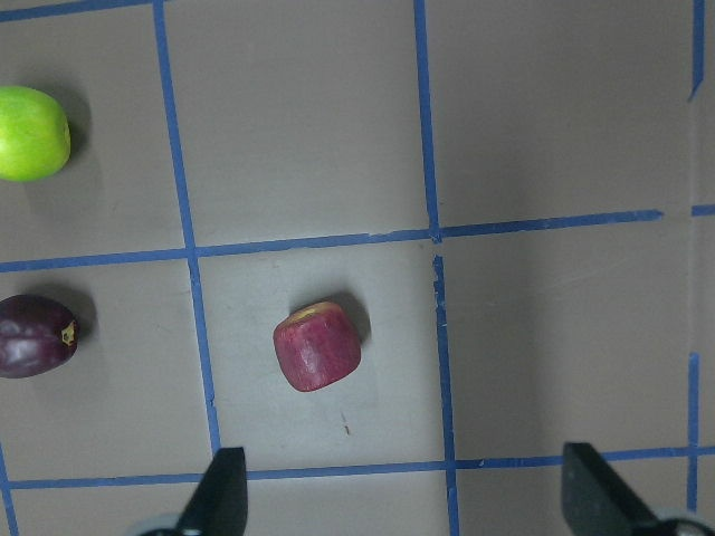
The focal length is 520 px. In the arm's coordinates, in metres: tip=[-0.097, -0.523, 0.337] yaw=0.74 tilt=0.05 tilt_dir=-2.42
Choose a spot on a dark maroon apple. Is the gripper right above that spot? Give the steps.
Dark maroon apple: pixel (38, 328)
Going straight down, the gripper lands at: (392, 289)
Gap right in the image ≈ -0.322 m
Gap up in the image ≈ -0.025 m
Image right, in the arm's axes = (cos(yaw), sin(yaw)) = (cos(0.74), sin(0.74)) = (0.738, 0.674)
Image up, in the arm's axes = (-sin(yaw), cos(yaw)) = (-0.674, 0.738)
Move = gap right × image right + gap up × image up = -0.322 × (0.738, 0.674) + (-0.025) × (-0.674, 0.738) = (-0.221, -0.235) m
Target = tip + move = (-0.097, -0.523) + (-0.221, -0.235) = (-0.318, -0.758) m
Distance to move = √((-0.221)² + (-0.235)²) = 0.323 m
Lined up (within 0.02 m)? 0.323 ≥ 0.02, so no
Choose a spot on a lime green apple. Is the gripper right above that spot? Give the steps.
Lime green apple: pixel (34, 120)
Going straight down, the gripper lands at: (392, 289)
Gap right in the image ≈ -0.300 m
Gap up in the image ≈ 0.158 m
Image right, in the arm's axes = (cos(yaw), sin(yaw)) = (cos(0.74), sin(0.74)) = (0.738, 0.674)
Image up, in the arm's axes = (-sin(yaw), cos(yaw)) = (-0.674, 0.738)
Move = gap right × image right + gap up × image up = -0.300 × (0.738, 0.674) + 0.158 × (-0.674, 0.738) = (-0.328, -0.086) m
Target = tip + move = (-0.097, -0.523) + (-0.328, -0.086) = (-0.425, -0.609) m
Distance to move = √((-0.328)² + (-0.086)²) = 0.339 m
Lined up (within 0.02 m)? 0.339 ≥ 0.02, so no
